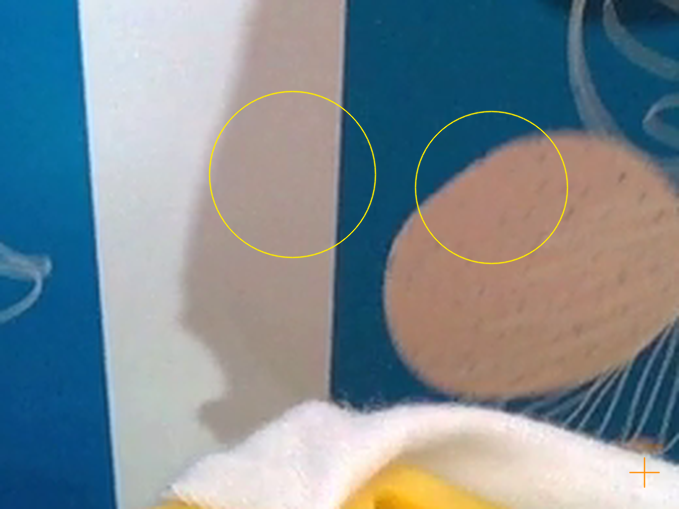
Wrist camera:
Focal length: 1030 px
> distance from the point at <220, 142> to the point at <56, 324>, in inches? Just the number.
5.4
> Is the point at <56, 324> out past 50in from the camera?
No.
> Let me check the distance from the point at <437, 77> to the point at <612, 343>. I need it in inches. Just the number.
7.9
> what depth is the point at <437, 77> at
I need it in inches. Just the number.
19.5
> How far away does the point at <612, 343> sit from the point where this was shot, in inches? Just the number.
23.5
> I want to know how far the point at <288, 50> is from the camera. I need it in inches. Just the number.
18.8
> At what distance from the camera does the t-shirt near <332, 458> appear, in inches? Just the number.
3.6
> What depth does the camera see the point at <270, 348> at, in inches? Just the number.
22.5
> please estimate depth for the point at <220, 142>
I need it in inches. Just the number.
19.7
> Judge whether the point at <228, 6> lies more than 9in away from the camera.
Yes.
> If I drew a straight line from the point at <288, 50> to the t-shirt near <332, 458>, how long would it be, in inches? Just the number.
15.9
